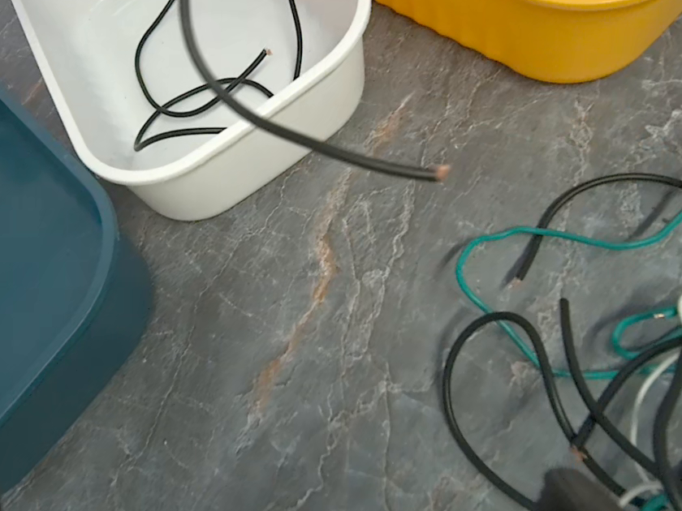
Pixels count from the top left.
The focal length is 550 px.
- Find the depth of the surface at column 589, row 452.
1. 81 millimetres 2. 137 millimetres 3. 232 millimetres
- 3.
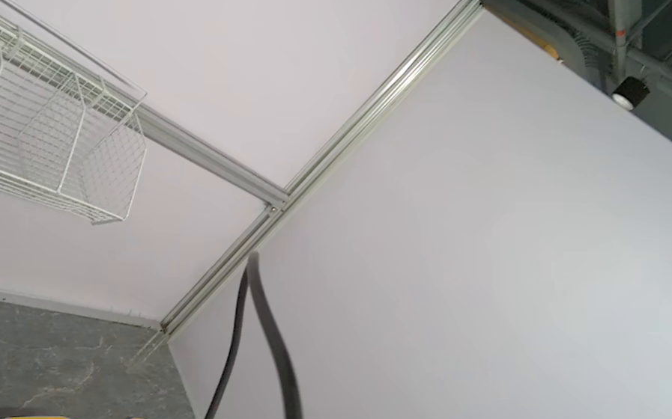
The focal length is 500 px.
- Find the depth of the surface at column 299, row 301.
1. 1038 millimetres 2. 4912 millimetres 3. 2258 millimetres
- 1.
